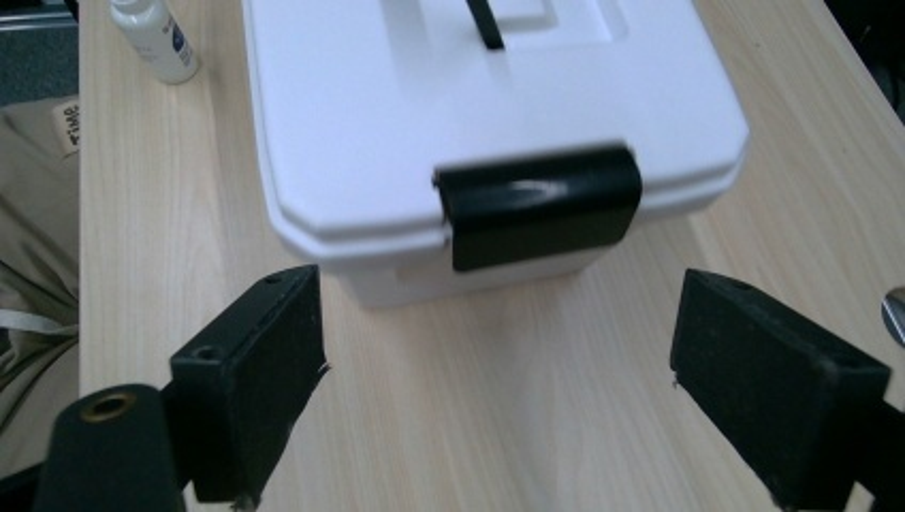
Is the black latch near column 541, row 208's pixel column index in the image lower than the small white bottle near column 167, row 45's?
no

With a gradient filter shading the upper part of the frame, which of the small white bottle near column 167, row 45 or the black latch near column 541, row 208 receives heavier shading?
the small white bottle

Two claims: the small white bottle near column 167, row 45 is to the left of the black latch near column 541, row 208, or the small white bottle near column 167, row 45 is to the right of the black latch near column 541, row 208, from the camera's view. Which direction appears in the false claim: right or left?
right

